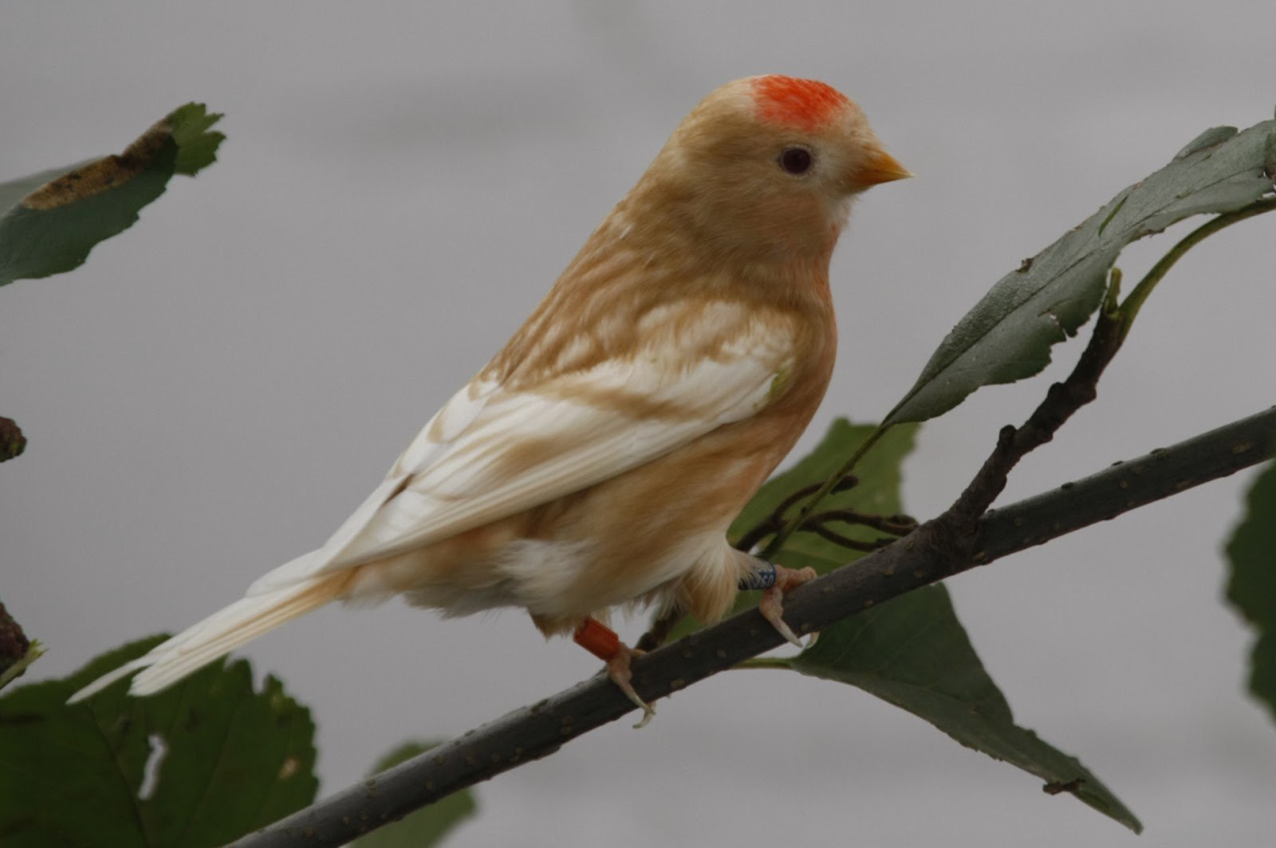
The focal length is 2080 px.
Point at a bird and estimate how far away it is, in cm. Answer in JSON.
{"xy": [612, 406], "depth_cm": 25.9}
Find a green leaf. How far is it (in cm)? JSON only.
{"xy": [946, 686], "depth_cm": 24.1}
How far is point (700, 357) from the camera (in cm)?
26.4
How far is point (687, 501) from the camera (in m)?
0.257
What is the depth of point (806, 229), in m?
0.275
